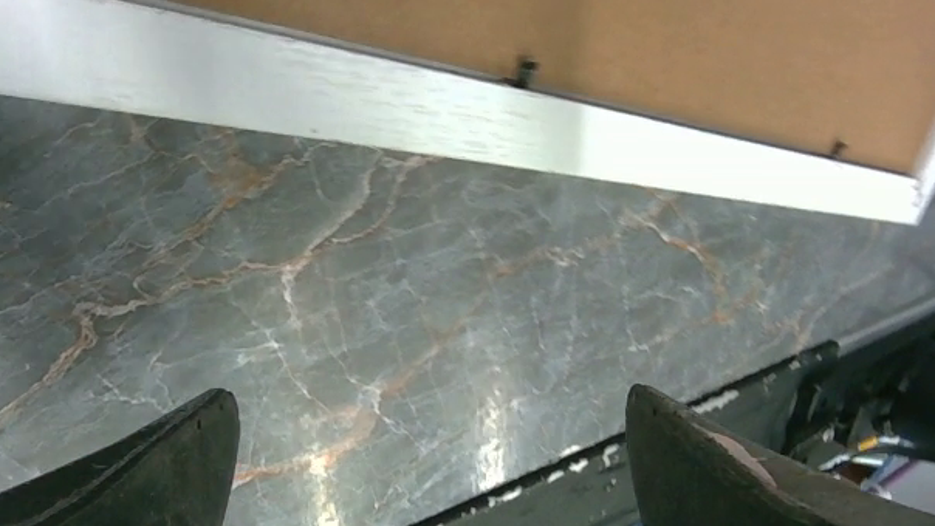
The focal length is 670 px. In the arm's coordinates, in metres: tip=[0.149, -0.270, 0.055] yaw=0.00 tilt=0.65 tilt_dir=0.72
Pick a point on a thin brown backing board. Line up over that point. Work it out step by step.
Thin brown backing board: pixel (790, 47)
Spot straight below the gripper: (343, 318)
Gap right in the picture: about 0.149 m
Gap up in the picture: about 0.065 m
Picture right, in the arm's axes = (cos(yaw), sin(yaw)) = (cos(0.00), sin(0.00)) = (1.000, 0.000)
Picture up, in the arm's axes = (-sin(yaw), cos(yaw)) = (0.000, 1.000)
Move = gap right * picture right + gap up * picture up = 0.149 * (1.000, 0.000) + 0.065 * (0.000, 1.000) = (0.149, 0.065) m
New position = tip + move = (0.149, -0.270) + (0.149, 0.065) = (0.298, -0.205) m
Distance to move = sqrt(0.149^2 + 0.065^2) = 0.163 m
Lined up already (within 0.02 m)? 0.163 >= 0.02, so no
